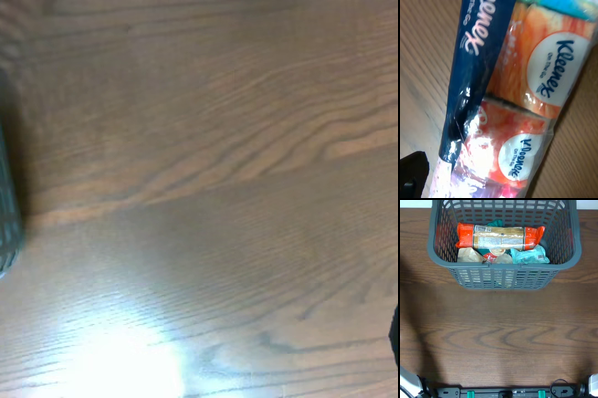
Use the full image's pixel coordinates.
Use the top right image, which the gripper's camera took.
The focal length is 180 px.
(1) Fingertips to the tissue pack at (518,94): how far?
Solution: 1.5 inches.
